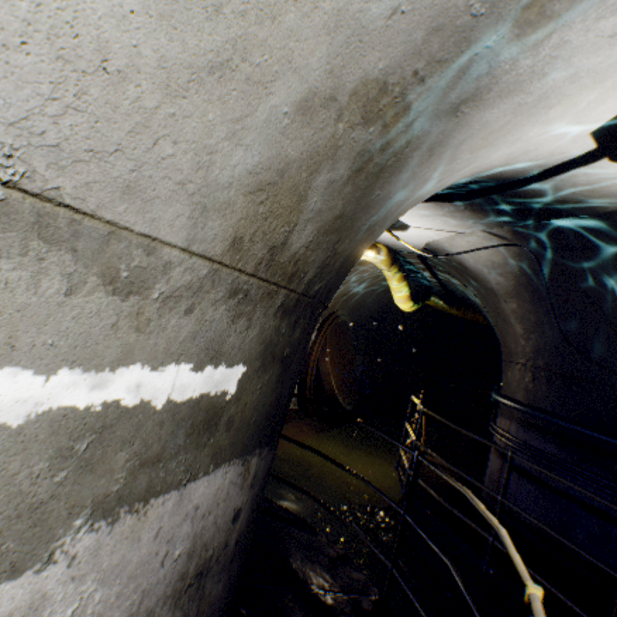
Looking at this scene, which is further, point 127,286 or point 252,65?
point 127,286

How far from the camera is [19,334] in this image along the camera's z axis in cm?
98

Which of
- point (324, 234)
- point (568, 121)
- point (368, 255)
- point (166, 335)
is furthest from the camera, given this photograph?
point (368, 255)

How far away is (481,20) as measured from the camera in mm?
1593

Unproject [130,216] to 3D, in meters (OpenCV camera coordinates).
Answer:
(-0.46, -0.24, 1.11)

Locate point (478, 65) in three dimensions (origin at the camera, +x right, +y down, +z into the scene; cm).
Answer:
(68, -99, 184)

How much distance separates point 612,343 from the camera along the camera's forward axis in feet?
18.7

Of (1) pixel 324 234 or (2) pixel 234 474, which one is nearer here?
(1) pixel 324 234

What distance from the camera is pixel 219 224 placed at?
1.42 metres

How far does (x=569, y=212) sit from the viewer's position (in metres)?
4.58

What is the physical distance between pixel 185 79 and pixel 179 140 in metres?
0.15

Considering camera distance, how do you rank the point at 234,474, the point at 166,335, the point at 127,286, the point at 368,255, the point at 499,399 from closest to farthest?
the point at 127,286
the point at 166,335
the point at 234,474
the point at 368,255
the point at 499,399

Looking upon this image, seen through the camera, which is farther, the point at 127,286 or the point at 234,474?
the point at 234,474

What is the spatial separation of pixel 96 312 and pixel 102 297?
4 cm

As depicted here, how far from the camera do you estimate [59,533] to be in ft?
4.21

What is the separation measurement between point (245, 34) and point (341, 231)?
132 centimetres

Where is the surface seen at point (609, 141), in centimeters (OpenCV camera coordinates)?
(211, -119, 333)

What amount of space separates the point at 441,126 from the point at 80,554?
87.8 inches

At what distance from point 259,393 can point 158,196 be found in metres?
1.39

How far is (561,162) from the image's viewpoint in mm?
3783

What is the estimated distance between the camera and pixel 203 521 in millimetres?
2132

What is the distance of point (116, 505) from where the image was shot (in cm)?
148

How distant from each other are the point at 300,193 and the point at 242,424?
3.87 ft
